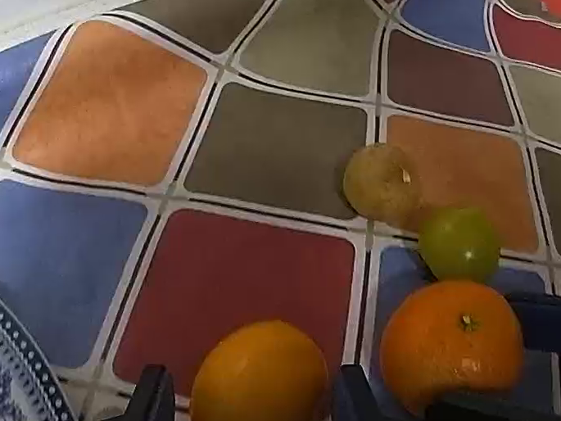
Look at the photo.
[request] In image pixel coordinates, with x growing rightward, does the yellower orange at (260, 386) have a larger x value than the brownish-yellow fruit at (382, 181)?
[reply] No.
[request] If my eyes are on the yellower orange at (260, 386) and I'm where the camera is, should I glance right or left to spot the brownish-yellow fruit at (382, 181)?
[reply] Right.
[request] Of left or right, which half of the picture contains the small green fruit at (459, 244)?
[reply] Right.
